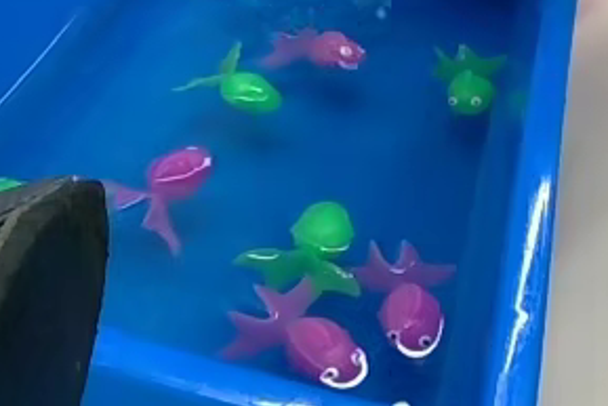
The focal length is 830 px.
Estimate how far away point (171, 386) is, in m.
0.15
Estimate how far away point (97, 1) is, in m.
0.31
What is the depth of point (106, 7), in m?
0.32
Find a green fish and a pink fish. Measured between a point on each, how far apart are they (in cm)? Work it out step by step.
Green fish: at (247, 89), depth ~ 29.4 cm
Pink fish: at (320, 47), depth ~ 31.6 cm
Offset in the image plane ~ 3.3 cm
Depth offset = 31.6 - 29.4 = 2.2 cm
Total distance = sqrt(offset in the image plane**2 + depth offset**2) = sqrt(3.3**2 + 2.2**2) = 4.0 cm
